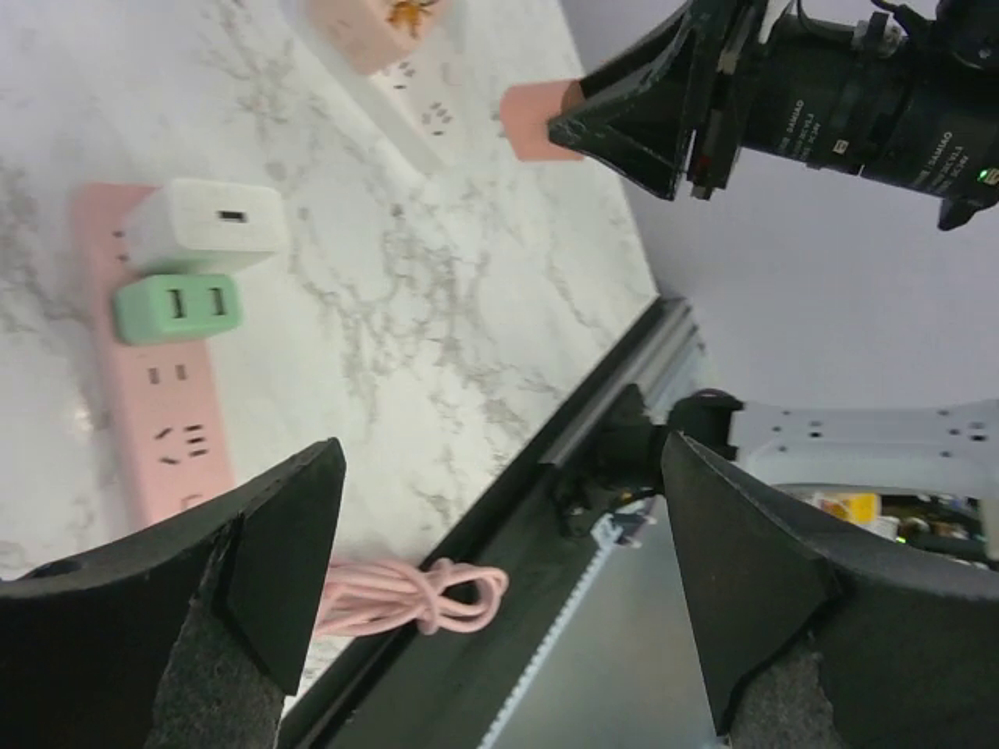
Query: Give the true size of the white adapter at (x=195, y=225) along its longest axis.
Result: It's about 7.3 centimetres long.
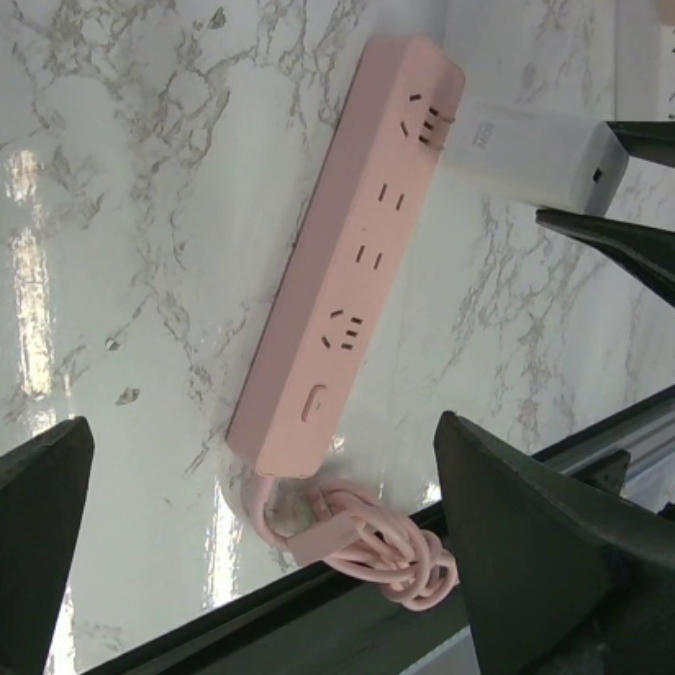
Query: Give the true size of the pink power strip at (x=407, y=92) along its longest axis.
Result: It's about 20.0 centimetres long.
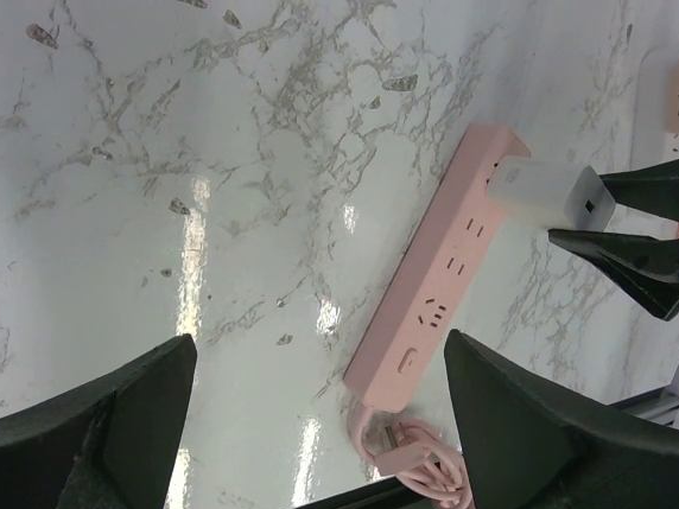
Query: Give the true size of the white plug at (x=545, y=195) along its longest axis.
Result: It's about 7.6 centimetres long.
